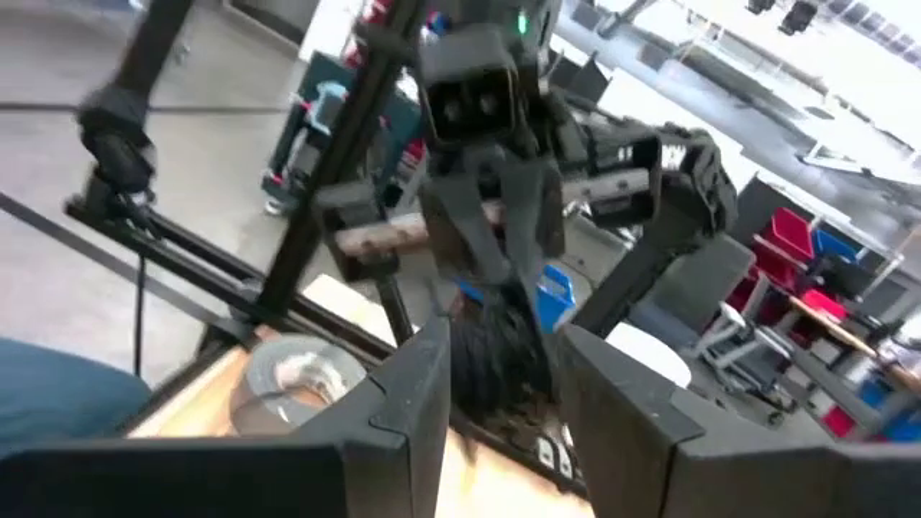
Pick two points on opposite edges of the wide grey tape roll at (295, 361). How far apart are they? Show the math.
Actual size ≈ 13.1 cm
Opposite edges: (232, 420), (336, 345)
Size in pixels = sqrt((336 - 232)^2 + (420 - 345)^2) = 128 px
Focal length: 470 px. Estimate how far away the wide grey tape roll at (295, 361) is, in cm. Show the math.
Depth = focal length * actual size / size in pixels = 470 * 13.1 / 128 = 48.1 cm
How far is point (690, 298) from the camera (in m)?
2.770
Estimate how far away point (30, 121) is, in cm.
207.5
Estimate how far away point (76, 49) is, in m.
3.022
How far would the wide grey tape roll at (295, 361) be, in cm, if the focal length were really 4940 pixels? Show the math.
Depth = focal length * actual size / size in pixels = 4940 * 13.1 / 128 = 505.6 cm
